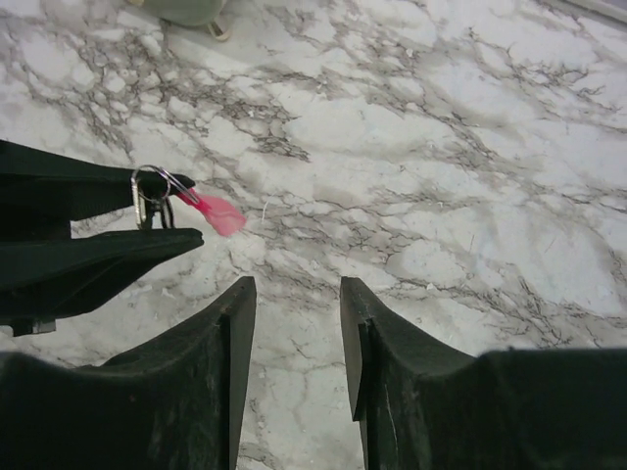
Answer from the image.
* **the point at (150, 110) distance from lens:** 45.3 cm
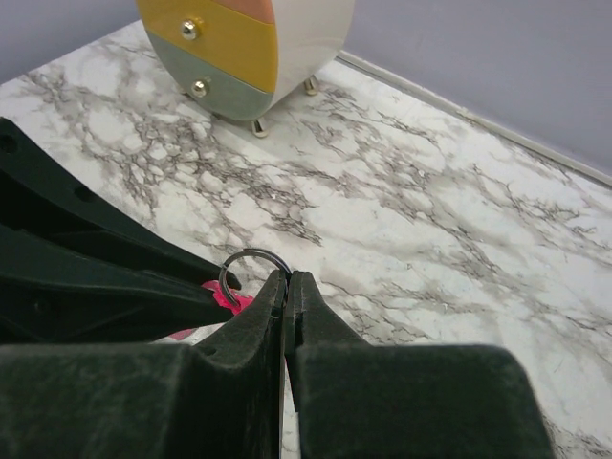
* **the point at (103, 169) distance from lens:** 48.3 cm
